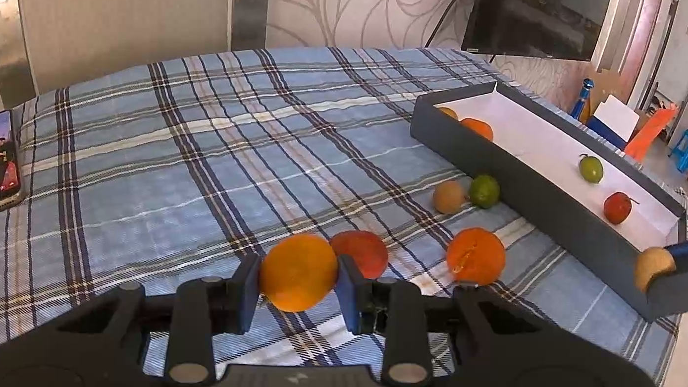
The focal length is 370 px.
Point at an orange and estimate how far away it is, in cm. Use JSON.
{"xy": [298, 271], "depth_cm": 13.4}
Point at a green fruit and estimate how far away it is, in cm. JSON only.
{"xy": [486, 191], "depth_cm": 27.1}
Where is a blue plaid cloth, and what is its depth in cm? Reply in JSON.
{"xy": [158, 173], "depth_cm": 27.0}
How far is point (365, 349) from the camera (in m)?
0.18
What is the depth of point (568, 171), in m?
0.34
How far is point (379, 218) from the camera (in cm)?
25.7
